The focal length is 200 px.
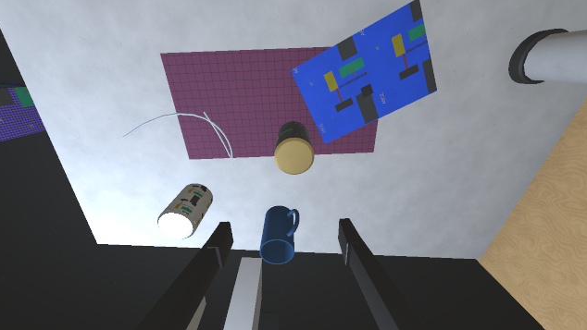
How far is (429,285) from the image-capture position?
5.489 ft

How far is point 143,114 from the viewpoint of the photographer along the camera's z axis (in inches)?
16.39

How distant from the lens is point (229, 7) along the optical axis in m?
0.34

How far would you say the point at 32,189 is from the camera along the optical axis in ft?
4.05

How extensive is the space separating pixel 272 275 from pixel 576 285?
5.010ft

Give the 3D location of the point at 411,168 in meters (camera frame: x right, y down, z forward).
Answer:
(0.282, 0.010, 0.478)

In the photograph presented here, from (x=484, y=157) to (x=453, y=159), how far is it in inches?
2.87

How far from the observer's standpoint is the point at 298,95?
40.3cm

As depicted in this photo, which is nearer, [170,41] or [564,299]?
[170,41]

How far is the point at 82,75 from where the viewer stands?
0.38m

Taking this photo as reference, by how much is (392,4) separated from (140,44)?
448 mm

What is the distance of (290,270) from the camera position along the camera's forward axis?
1.57m

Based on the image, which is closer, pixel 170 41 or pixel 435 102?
pixel 170 41

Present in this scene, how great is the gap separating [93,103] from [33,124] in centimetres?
98.0

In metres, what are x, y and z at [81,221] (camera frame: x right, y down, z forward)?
(-1.397, 0.379, 1.342)

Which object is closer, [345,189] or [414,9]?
[414,9]

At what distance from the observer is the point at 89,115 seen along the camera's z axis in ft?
1.36
